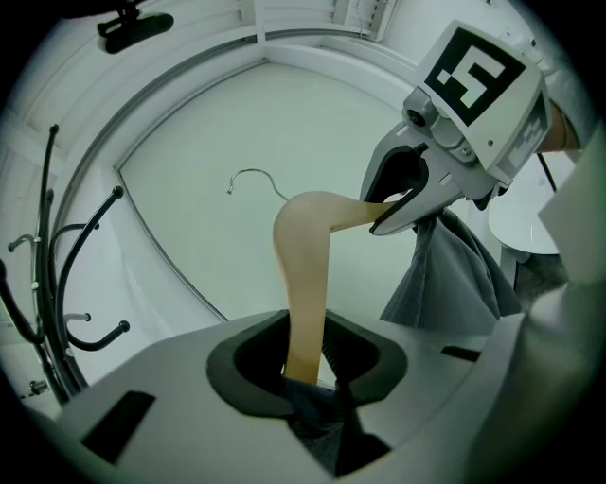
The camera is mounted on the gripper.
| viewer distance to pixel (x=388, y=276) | 465mm. |
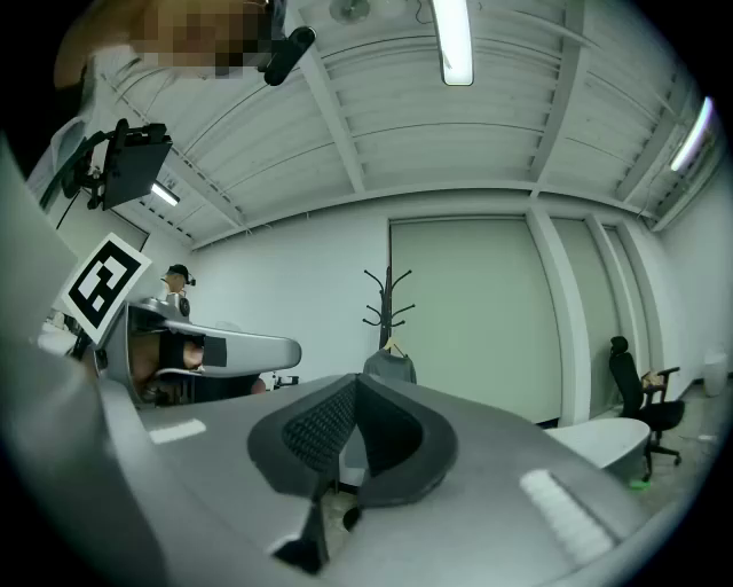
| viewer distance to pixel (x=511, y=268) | 1353mm. |
